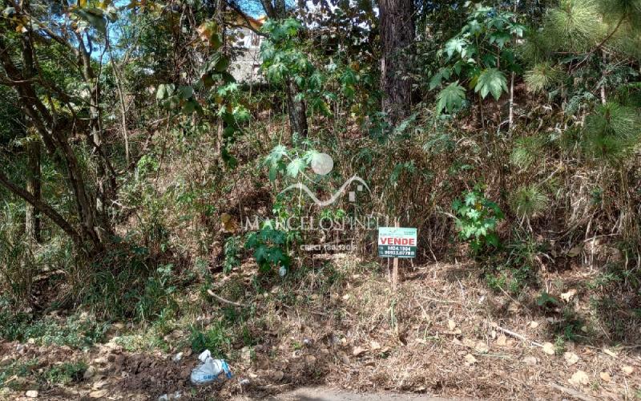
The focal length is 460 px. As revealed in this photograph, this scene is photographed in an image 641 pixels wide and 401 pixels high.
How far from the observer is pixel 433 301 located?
386cm

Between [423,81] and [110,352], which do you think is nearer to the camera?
[110,352]

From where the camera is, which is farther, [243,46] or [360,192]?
[243,46]

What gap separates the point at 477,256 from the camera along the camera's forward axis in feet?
13.8

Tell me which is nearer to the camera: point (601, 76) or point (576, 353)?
point (576, 353)

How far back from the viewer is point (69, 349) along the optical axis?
362cm

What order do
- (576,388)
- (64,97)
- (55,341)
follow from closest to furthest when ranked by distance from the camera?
(576,388) → (55,341) → (64,97)

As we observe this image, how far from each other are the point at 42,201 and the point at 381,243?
321cm

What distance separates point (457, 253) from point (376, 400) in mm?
1786

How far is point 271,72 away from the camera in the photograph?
12.9 ft

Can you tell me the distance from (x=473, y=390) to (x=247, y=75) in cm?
489

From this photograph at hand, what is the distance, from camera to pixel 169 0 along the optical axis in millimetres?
5031

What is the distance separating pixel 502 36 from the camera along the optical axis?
346 cm

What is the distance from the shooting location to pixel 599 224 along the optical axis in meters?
4.04

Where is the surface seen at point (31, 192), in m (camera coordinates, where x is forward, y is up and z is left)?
(4.88, 0.08, 3.07)

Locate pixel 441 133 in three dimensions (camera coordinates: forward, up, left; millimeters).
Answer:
(4148, 604, -1096)

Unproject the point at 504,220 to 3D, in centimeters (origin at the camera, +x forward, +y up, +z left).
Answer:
(431, -19, -172)

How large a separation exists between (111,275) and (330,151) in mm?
2343

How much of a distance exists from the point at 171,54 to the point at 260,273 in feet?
10.6

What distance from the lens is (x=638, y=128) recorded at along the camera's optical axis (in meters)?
3.18

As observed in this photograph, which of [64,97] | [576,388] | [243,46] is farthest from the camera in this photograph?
[243,46]

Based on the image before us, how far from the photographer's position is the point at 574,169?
158 inches

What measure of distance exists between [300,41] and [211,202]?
6.65ft
